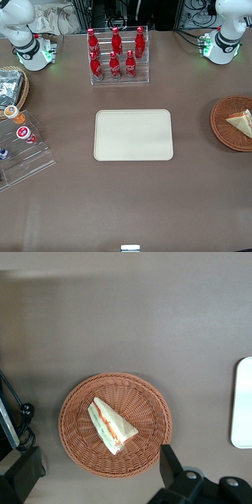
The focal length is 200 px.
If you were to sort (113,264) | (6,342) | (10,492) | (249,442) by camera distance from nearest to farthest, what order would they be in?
(10,492) → (113,264) → (6,342) → (249,442)

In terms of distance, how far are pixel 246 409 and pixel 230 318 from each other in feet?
0.837

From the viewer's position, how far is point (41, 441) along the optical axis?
1.937 ft

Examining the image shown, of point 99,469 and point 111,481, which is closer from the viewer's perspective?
point 99,469

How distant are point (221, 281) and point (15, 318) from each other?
0.533 m

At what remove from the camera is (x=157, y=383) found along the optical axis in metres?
0.558

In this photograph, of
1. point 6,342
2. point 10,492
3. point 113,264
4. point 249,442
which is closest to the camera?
point 10,492

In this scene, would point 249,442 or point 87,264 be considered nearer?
point 87,264

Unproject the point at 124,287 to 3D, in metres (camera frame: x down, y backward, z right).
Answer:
(-0.226, -0.514, -0.003)

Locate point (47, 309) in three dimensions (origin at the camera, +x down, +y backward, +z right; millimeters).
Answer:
(-176, -524, -200)

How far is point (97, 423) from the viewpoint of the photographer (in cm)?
50.4

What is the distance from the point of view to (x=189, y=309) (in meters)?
0.522

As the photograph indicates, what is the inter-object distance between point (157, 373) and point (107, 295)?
24.0 centimetres

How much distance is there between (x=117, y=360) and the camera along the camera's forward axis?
54.7 centimetres

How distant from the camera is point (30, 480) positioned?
0.419ft

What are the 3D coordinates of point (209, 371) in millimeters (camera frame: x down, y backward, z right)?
(-19, -551, 228)

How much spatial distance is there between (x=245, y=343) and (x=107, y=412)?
0.406 meters

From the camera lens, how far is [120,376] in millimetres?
499

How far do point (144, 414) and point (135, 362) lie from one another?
0.144 m

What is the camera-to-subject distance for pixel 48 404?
1.868ft

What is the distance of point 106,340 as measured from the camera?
537 millimetres

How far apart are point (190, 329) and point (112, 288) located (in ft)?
0.738

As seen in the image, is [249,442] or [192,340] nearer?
[192,340]
